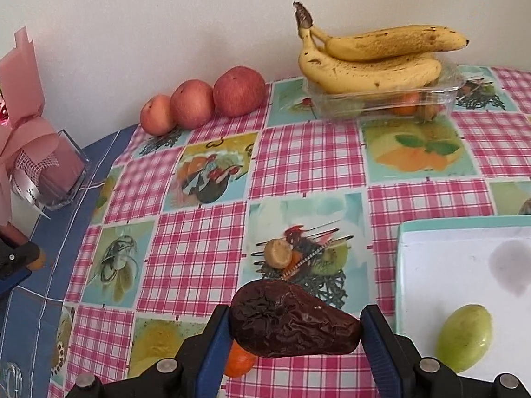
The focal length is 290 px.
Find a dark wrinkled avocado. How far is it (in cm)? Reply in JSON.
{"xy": [294, 325], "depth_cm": 10.5}
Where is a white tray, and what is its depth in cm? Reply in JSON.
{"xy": [524, 230], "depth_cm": 19.3}
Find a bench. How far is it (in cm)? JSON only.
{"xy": [305, 160], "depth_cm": 30.2}
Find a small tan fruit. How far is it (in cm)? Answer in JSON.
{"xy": [278, 253], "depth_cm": 24.0}
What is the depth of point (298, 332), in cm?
10.5
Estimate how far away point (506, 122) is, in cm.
26.8
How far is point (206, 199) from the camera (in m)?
0.315
